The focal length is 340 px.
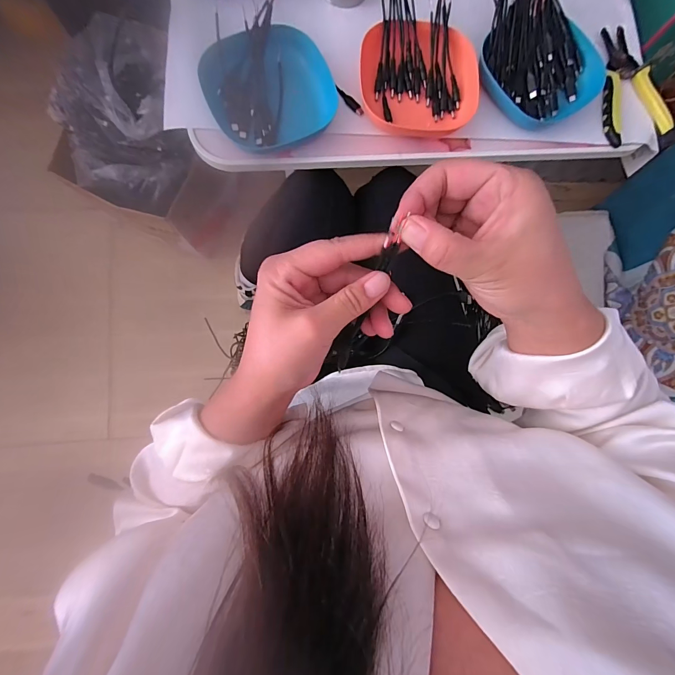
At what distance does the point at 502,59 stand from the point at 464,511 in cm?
49.6

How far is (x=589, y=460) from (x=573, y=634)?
0.131 meters

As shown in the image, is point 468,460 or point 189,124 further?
point 189,124

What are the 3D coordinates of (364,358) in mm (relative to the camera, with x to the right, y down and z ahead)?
(36, 28, 452)

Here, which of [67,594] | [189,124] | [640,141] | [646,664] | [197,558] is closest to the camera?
[646,664]

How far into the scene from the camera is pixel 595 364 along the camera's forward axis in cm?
23.1

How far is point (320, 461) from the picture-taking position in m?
0.232

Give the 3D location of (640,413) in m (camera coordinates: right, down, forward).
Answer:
(0.238, 0.060, 0.264)

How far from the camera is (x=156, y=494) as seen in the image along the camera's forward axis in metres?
0.281

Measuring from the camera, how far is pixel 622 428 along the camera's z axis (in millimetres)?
265

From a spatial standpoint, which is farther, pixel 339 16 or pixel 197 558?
pixel 339 16

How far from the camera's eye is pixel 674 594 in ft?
0.523

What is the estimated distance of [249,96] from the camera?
38.7cm

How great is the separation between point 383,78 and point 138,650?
0.539 metres

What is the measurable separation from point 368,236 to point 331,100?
0.891 ft

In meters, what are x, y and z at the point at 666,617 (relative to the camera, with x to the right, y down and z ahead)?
(0.150, 0.128, 0.154)

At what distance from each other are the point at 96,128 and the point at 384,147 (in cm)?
56.6

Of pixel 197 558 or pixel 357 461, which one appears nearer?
pixel 197 558

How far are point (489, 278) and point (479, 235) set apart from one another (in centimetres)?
2.7

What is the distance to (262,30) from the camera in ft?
1.228

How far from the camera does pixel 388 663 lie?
14.3 centimetres

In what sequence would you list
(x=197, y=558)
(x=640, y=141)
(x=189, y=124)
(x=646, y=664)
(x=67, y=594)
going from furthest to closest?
(x=640, y=141) → (x=189, y=124) → (x=67, y=594) → (x=197, y=558) → (x=646, y=664)

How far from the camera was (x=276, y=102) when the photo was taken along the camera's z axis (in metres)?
0.391
